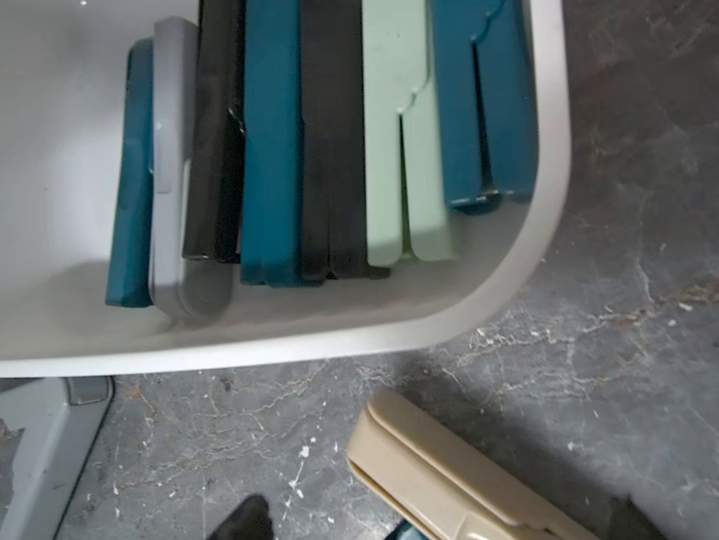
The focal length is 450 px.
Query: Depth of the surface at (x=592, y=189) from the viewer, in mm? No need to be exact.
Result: 166 millimetres.
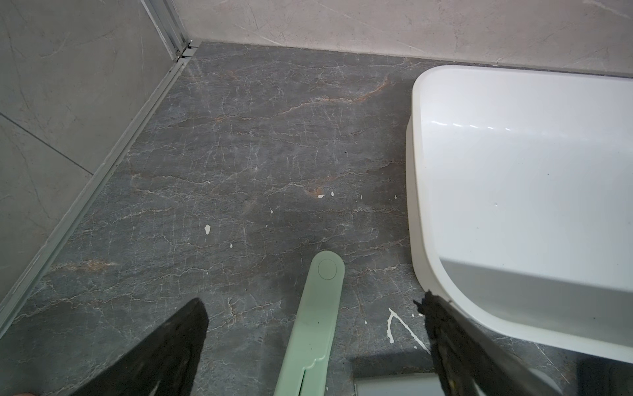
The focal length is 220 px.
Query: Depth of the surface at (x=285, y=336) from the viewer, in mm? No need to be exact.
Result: 195 millimetres.
